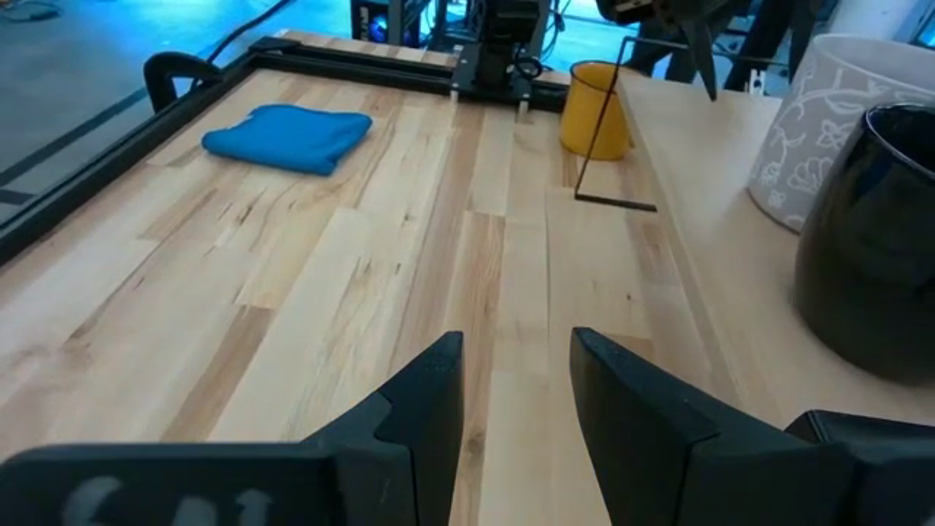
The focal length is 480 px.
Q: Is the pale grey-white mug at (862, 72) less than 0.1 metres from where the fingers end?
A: no
